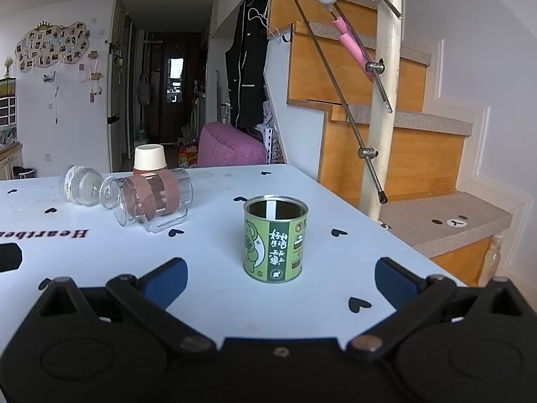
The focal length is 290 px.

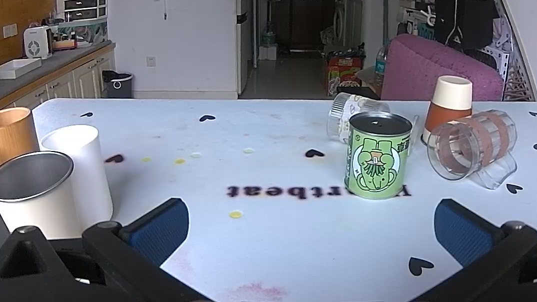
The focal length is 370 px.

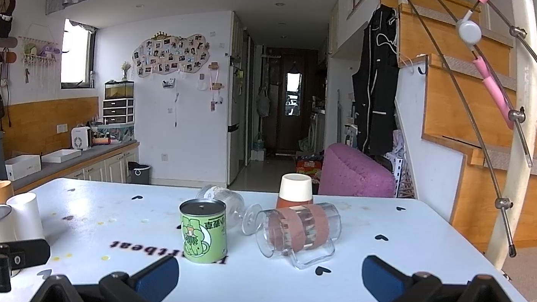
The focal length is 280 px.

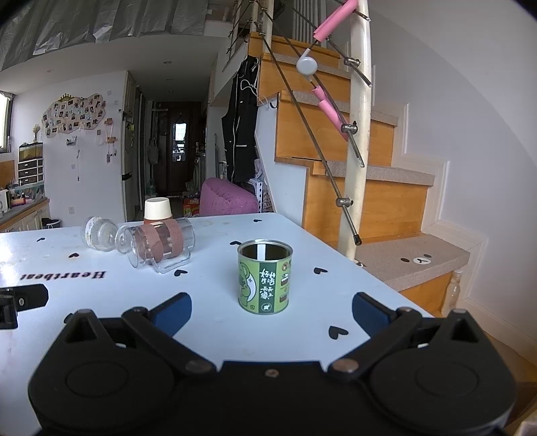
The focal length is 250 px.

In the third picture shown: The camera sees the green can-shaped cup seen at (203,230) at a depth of 0.405 meters.
